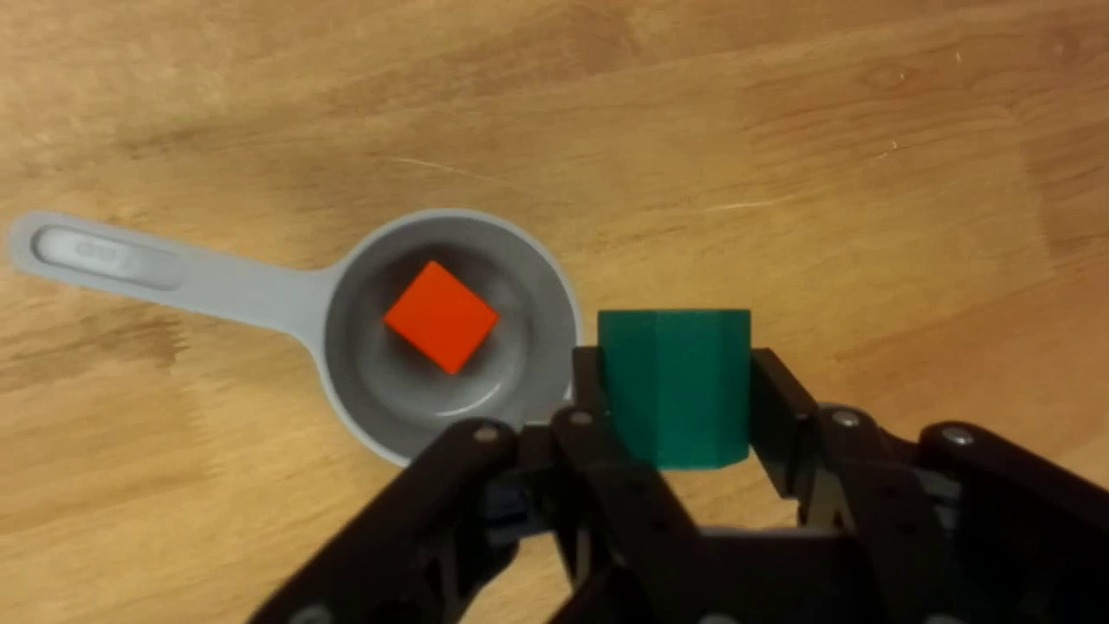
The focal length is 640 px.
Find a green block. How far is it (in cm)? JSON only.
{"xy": [676, 391], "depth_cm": 15.4}
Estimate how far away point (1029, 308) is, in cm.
34.8
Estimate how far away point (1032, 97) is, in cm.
35.3
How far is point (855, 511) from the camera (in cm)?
9.2
